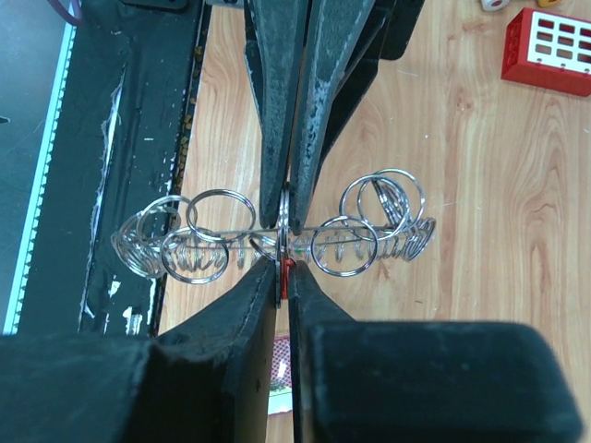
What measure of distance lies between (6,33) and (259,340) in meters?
0.46

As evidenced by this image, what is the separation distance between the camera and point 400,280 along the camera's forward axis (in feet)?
1.25

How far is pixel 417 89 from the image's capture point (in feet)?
1.35

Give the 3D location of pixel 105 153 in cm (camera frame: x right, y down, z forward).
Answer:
(-18.4, -6.6, 38.2)

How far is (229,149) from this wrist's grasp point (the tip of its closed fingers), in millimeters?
265

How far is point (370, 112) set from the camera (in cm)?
40.5

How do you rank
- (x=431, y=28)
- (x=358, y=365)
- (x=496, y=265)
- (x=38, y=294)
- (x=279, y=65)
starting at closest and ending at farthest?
(x=358, y=365)
(x=279, y=65)
(x=38, y=294)
(x=496, y=265)
(x=431, y=28)

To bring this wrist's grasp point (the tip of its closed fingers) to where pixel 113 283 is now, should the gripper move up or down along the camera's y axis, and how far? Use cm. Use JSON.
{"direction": "down", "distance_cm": 4.1}

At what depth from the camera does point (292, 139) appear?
0.11m

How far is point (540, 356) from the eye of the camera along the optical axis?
33 mm

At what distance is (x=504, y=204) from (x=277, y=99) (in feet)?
1.20

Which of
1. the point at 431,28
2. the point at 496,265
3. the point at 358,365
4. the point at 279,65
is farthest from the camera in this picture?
the point at 431,28

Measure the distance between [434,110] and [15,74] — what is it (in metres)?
0.42

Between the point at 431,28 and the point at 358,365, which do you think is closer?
the point at 358,365

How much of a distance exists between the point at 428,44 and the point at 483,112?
93mm

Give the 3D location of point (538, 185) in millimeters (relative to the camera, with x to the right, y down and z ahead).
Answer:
(251, -38, 403)

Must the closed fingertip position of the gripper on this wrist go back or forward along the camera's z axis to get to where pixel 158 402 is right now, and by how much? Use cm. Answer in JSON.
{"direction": "back", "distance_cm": 10.9}

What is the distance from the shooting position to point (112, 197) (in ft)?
1.24

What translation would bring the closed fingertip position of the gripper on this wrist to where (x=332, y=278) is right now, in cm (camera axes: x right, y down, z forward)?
(4.1, 3.7, 23.0)

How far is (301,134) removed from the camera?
4.11 inches

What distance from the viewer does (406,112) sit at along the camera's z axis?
0.41 m

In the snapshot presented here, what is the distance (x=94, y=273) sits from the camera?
368mm

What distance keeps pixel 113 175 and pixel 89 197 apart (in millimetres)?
30

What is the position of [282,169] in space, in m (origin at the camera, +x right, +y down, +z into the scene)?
(-0.004, -0.014, 0.108)

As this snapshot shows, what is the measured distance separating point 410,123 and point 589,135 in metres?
0.19

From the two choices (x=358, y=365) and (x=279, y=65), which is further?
(x=279, y=65)
